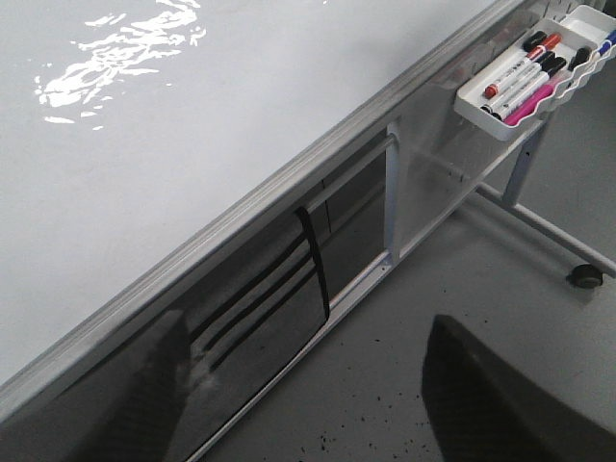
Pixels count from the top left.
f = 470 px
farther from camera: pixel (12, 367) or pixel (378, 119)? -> Pixel (378, 119).
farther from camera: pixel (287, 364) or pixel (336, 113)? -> Pixel (287, 364).
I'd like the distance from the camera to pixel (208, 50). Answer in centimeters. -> 32.2cm.
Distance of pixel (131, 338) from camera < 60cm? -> Yes.
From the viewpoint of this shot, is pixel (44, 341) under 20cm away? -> No.
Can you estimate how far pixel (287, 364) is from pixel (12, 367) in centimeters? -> 43.6cm.
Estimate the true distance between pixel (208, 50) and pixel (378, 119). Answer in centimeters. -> 15.3cm.
